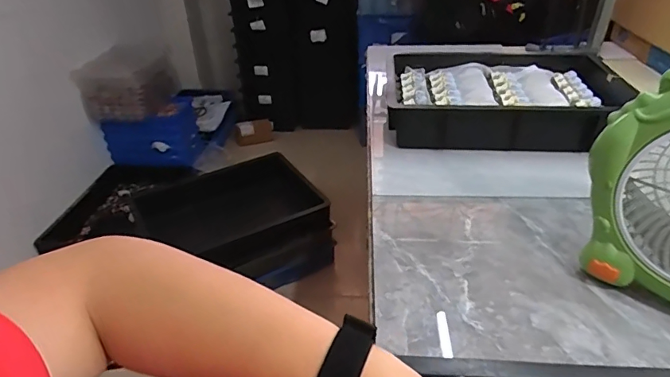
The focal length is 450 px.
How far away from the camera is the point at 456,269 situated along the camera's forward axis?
0.581m

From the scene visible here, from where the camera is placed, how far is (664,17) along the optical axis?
3.969ft

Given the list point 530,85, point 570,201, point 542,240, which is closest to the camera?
point 542,240

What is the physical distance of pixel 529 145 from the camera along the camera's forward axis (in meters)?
0.817

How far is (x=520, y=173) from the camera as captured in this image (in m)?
0.777

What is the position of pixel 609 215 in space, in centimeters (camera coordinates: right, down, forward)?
(30.8, 3.1, 50.9)

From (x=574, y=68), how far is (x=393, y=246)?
2.174 feet

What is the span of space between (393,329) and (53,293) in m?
0.351

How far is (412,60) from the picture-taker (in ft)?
3.770

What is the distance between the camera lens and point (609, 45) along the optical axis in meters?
1.329

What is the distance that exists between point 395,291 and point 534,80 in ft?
2.157

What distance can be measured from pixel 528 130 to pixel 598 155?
0.302 meters

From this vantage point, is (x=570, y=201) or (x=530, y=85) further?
(x=530, y=85)

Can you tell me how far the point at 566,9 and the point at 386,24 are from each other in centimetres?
115.6

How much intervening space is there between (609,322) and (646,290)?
0.075 m

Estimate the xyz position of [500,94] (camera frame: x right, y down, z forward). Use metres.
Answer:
(0.341, -0.195, 0.934)

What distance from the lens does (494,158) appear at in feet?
2.690

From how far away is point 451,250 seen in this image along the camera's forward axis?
2.001 feet

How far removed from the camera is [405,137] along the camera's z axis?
86.3 centimetres

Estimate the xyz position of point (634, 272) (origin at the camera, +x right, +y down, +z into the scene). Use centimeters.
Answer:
(34.0, 9.5, 51.4)

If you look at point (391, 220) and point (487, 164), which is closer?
point (391, 220)

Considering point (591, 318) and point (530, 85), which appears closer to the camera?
point (591, 318)

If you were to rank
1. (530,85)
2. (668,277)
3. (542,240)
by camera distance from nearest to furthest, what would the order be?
(668,277)
(542,240)
(530,85)
